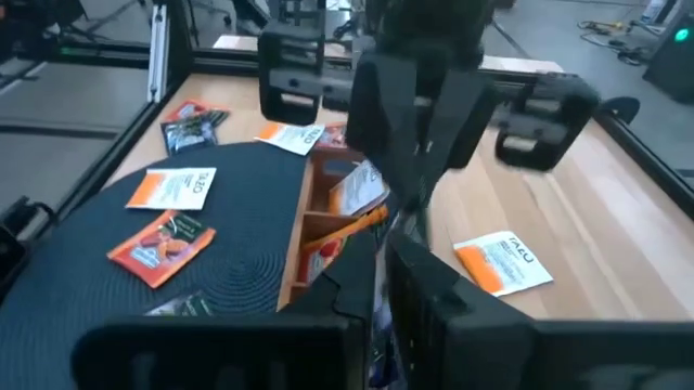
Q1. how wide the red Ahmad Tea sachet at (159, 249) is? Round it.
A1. 7 centimetres

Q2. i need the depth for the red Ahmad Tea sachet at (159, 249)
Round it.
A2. 33 centimetres

